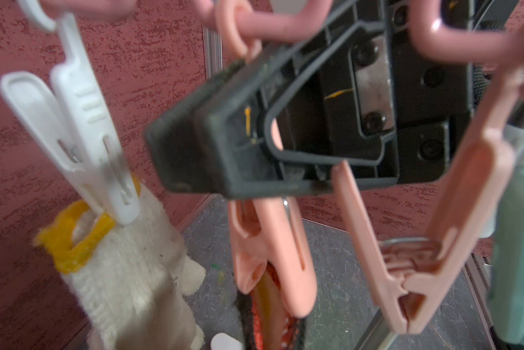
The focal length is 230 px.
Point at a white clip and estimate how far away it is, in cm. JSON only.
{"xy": [67, 120], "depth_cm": 7.5}
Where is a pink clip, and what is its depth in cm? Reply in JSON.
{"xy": [485, 162], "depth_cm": 5.1}
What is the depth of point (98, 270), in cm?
8.8
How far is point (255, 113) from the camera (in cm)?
4.8
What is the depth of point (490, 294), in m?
0.073
